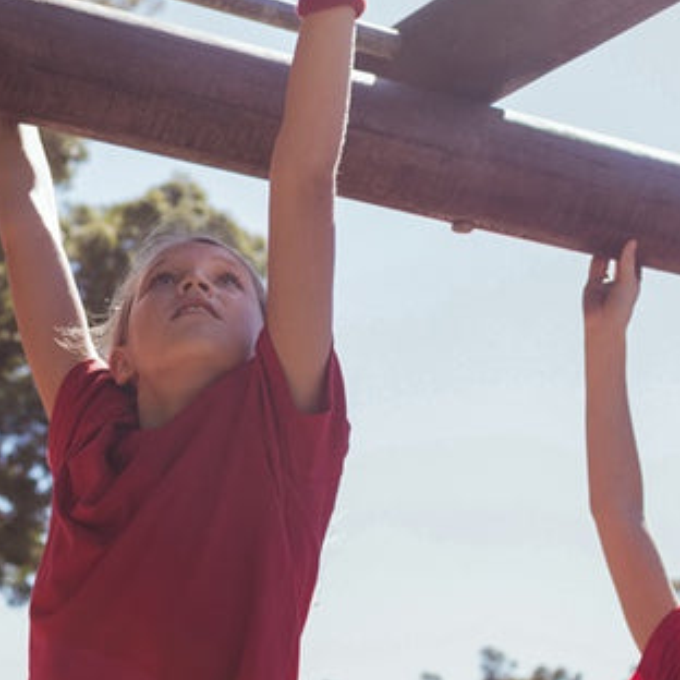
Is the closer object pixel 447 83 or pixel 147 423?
pixel 147 423

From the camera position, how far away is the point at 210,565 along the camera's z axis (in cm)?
183

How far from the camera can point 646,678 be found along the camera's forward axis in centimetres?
252

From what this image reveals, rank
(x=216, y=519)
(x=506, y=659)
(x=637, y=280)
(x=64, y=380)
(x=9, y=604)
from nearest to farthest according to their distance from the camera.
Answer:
1. (x=216, y=519)
2. (x=64, y=380)
3. (x=637, y=280)
4. (x=9, y=604)
5. (x=506, y=659)

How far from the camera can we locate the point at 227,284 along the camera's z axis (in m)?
2.13

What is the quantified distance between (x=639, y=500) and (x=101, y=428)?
930 millimetres

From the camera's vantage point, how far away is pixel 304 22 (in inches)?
76.5

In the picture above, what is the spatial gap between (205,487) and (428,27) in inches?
36.3

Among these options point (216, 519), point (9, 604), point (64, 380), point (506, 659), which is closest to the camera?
point (216, 519)

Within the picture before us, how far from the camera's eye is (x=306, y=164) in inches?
75.9

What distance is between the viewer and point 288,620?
185 centimetres

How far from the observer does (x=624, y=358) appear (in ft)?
8.50

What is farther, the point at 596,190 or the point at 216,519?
the point at 596,190

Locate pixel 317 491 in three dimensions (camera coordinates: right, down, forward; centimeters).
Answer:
(-3, 17, 194)

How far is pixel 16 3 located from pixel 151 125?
0.24 metres

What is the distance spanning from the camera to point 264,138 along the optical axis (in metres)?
2.36

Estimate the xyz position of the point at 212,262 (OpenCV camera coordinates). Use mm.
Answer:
(-158, -96, 2135)

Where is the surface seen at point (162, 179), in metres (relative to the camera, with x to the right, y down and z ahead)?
(-1.67, -1.51, 16.17)

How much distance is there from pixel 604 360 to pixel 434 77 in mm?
494

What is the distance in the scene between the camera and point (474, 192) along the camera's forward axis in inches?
98.7

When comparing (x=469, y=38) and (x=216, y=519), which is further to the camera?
(x=469, y=38)

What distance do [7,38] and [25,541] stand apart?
507 inches

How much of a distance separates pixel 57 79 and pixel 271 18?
1.12 ft
